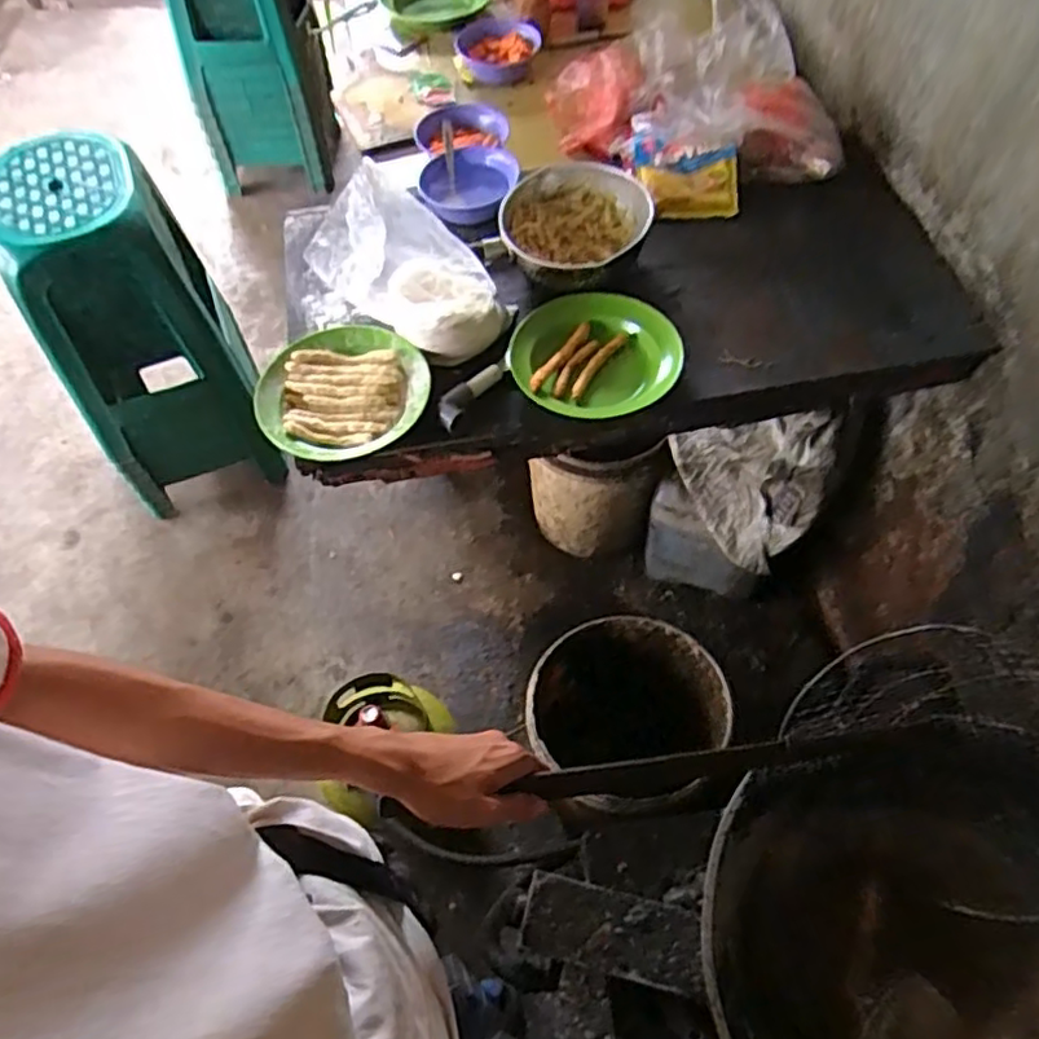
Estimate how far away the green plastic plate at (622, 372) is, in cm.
96.7
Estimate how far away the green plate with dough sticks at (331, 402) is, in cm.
95.6
